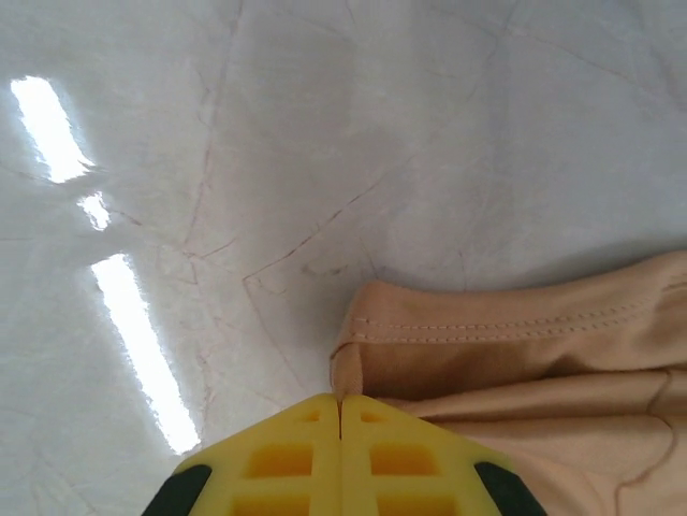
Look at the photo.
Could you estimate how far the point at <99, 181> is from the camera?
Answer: 86 mm
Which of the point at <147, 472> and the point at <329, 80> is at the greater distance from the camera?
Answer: the point at <147, 472>
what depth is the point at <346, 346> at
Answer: 105 mm
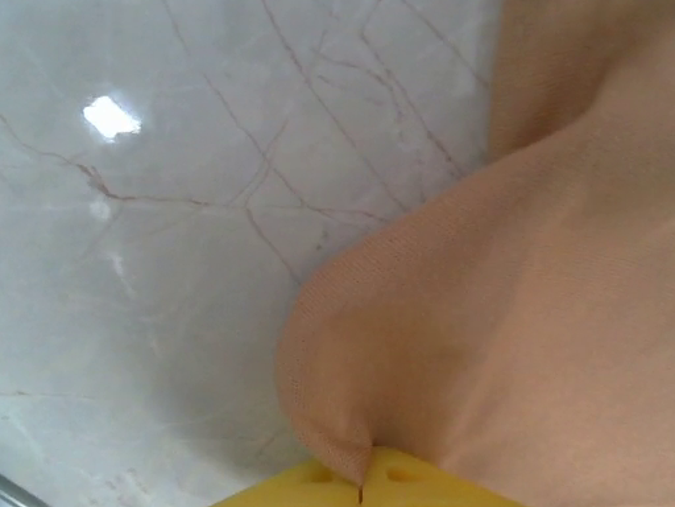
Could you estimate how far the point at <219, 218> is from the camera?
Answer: 74 mm
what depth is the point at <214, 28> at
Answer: 64 mm
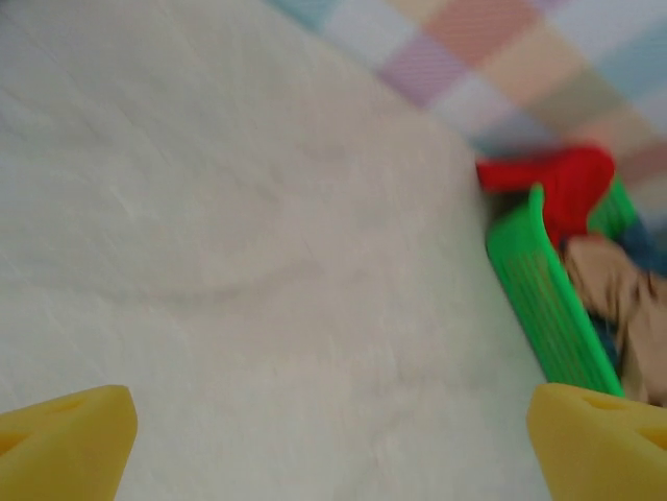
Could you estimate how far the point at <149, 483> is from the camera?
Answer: 269 mm
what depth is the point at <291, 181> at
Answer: 394 mm
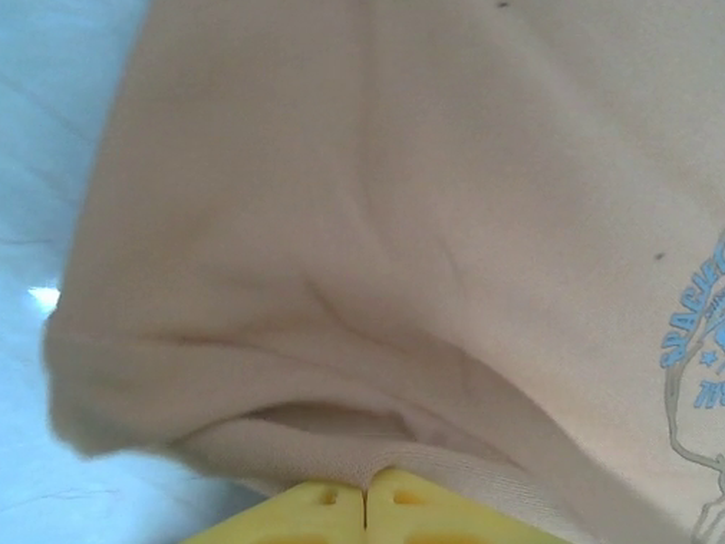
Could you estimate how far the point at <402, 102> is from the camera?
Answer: 104 mm
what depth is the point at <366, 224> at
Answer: 107 mm
